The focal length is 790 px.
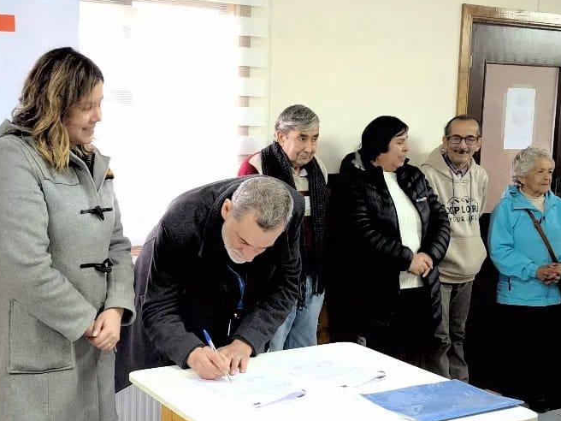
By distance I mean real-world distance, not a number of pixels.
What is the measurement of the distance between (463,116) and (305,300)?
4.24ft

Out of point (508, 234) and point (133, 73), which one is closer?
point (133, 73)

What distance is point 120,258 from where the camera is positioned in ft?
7.64

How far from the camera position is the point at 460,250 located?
4051 mm

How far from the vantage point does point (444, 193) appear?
4.08 m

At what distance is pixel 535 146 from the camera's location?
14.3 ft

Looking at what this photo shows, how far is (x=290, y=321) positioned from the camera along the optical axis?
138 inches

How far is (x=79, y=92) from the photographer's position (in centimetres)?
208

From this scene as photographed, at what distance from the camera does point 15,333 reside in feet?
6.74

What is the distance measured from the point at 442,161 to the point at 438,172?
65mm

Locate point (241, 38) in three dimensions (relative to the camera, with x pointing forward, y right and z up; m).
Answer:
(3.70, -0.18, 0.79)

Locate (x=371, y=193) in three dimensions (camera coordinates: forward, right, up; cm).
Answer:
(374, 42, 8)

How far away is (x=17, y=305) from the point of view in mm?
2049

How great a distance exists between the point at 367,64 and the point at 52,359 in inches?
101

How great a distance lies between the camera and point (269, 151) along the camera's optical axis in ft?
11.4

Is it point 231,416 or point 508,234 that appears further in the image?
point 508,234

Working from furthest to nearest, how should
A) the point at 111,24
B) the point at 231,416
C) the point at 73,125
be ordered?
1. the point at 111,24
2. the point at 73,125
3. the point at 231,416

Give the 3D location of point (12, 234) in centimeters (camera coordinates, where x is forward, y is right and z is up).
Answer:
(198, -69, -6)

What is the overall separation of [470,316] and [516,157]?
3.10ft

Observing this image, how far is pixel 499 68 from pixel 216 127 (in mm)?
1915

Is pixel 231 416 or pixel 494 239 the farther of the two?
pixel 494 239

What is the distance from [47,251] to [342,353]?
3.02 feet

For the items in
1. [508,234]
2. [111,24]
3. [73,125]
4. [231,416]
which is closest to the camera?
[231,416]
